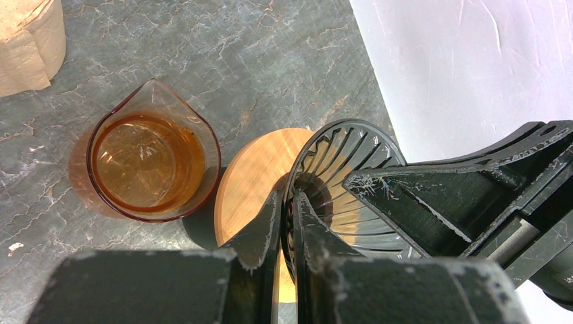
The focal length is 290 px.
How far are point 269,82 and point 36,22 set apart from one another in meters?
0.24

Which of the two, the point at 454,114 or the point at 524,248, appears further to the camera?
the point at 454,114

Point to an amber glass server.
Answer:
(148, 165)

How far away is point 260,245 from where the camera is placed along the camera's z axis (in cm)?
8.0

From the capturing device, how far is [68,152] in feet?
0.80

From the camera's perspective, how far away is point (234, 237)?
8.7 cm

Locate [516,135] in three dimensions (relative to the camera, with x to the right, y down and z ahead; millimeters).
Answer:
(134, -16, 171)

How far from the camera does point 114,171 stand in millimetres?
262

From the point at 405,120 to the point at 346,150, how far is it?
0.42m

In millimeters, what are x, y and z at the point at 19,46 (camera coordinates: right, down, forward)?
(-150, -64, 160)

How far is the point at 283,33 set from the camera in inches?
15.18

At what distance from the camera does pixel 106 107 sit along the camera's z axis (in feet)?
0.86

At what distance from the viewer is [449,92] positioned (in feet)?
1.56

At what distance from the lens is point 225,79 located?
0.33 meters

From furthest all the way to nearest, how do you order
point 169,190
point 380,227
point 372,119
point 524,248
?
point 372,119, point 169,190, point 380,227, point 524,248

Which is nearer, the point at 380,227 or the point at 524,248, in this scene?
the point at 524,248

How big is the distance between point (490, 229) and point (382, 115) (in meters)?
0.38

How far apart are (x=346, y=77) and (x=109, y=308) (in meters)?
0.46
